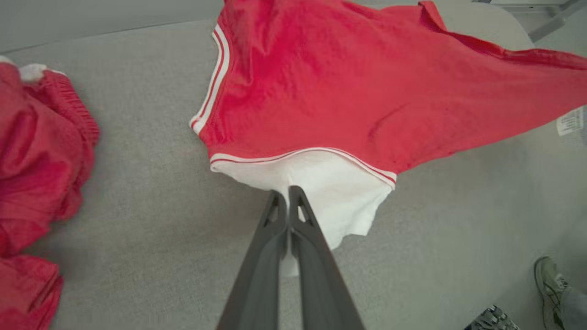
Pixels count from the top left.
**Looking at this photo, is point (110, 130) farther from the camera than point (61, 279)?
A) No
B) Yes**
B)

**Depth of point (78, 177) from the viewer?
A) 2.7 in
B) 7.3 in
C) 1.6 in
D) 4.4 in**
B)

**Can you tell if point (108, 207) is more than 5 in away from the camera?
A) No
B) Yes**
B)

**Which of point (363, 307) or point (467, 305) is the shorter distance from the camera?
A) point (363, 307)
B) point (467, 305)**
A)

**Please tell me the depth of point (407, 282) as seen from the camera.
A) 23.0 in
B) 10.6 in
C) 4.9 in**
B)

